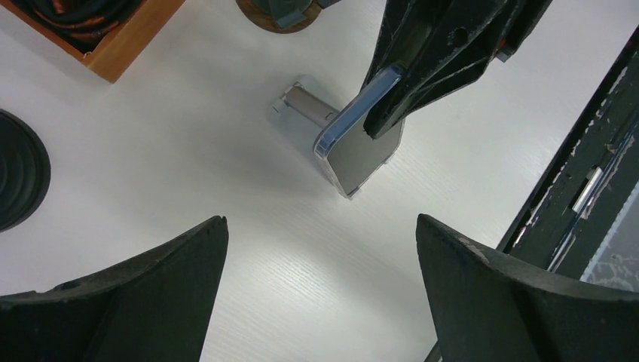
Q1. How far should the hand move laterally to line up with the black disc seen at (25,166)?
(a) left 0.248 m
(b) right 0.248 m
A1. a

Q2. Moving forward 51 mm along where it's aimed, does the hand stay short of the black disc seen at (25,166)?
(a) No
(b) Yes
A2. b

